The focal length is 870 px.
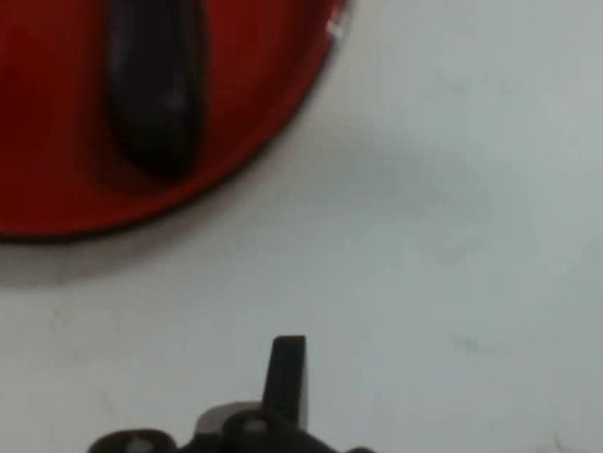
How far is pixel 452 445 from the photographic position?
335 millimetres

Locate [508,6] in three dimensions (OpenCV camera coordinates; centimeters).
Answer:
(9.0, -9.6, 37.3)

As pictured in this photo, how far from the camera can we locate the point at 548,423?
0.33m

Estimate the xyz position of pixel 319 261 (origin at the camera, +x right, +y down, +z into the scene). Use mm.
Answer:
(7, 14, 353)

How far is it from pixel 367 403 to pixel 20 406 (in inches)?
5.27

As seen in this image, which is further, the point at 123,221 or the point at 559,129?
the point at 559,129

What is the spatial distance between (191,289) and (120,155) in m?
0.06

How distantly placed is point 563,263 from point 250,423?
245mm

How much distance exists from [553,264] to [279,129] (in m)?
0.12

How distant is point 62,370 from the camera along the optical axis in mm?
351

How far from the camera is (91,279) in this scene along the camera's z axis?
358mm

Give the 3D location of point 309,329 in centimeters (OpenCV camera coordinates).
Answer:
(0.3, 4.1, 34.7)

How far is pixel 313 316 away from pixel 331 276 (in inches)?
0.69

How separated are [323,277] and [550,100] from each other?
0.12 metres

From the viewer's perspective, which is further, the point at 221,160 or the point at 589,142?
the point at 589,142

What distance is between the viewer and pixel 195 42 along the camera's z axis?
346 millimetres

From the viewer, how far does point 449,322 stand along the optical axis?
344mm

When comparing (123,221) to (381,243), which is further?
(381,243)

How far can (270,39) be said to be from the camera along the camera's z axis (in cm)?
37.2

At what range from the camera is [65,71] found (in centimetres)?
37.5

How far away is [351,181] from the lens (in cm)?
35.9
